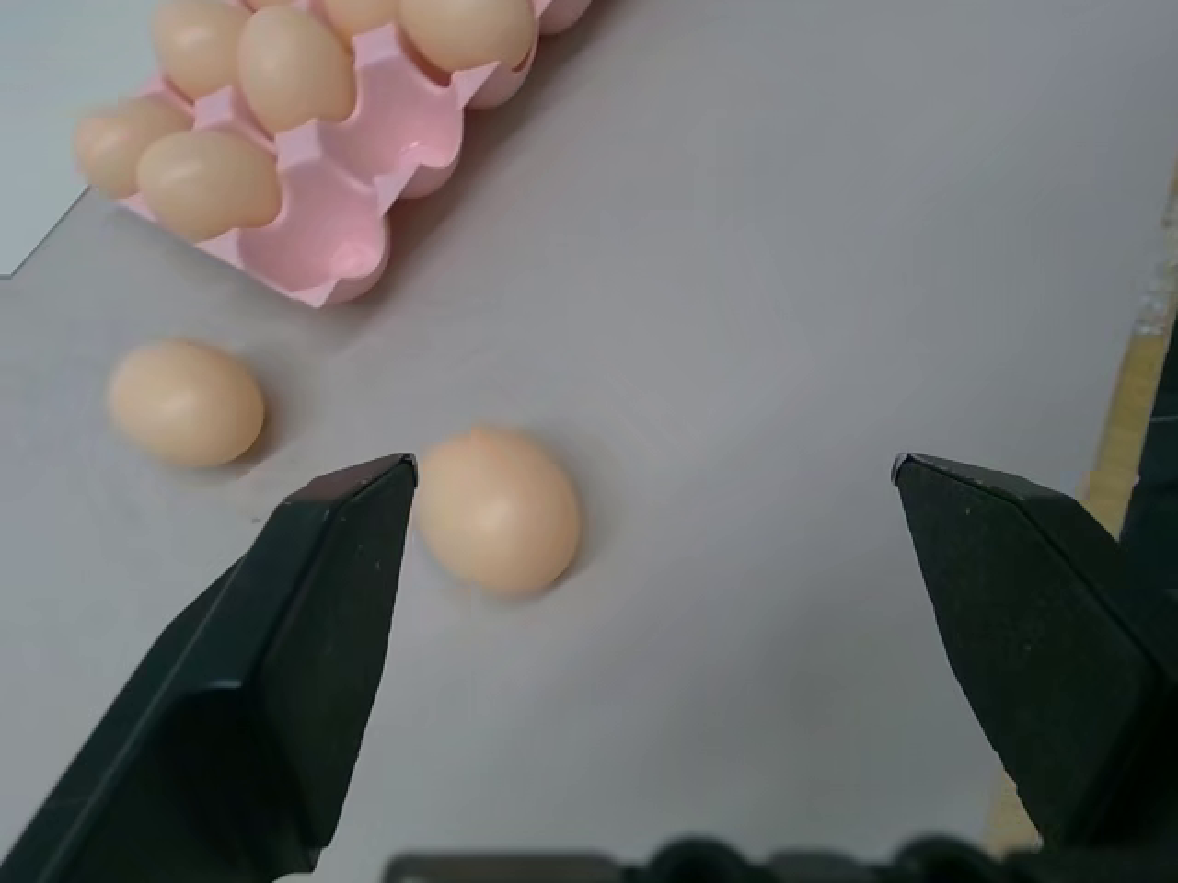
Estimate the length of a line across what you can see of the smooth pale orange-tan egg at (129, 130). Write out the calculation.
Real size ≈ 3.8 cm
Edge pixels: (89, 179), (156, 98)
Size in the image = √((156 − 89)² + (179 − 98)²) = 105 px
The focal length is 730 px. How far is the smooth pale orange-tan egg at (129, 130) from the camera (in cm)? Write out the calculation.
Distance = focal length × real size ÷ size in the image = 730 × 3.8 ÷ 105 = 26.4 cm
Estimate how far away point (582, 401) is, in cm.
21.7
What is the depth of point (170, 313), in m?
0.265
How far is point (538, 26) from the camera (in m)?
0.245
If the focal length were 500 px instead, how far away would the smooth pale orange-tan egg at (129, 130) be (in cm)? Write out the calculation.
Distance = focal length × real size ÷ size in the image = 500 × 3.8 ÷ 105 = 18.1 cm
